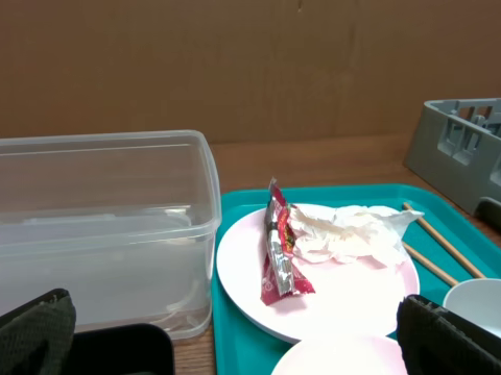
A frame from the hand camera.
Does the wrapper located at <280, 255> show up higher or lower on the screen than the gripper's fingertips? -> In the image, the wrapper located at <280, 255> appears higher than the gripper's fingertips.
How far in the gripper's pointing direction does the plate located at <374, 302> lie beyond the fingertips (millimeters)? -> Estimated 157 millimeters.
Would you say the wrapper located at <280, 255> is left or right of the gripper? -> Looks like right.
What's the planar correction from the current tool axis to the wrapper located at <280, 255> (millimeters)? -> Go 38 millimeters right and 116 millimeters down.
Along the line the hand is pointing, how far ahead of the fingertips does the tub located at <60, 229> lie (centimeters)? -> 25.4 centimeters along the approach axis.
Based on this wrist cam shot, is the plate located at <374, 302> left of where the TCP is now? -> No
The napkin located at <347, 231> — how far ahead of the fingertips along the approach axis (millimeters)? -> Approx. 219 millimeters.
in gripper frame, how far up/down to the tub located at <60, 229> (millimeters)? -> Move 140 millimeters down.
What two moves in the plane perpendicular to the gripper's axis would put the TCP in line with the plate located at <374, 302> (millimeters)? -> Go 123 millimeters right and 154 millimeters down.
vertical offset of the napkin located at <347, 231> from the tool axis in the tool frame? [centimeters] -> The gripper should go 11.9 centimeters down.
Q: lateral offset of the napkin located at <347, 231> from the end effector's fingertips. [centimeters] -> Roughly 11.1 centimeters right.
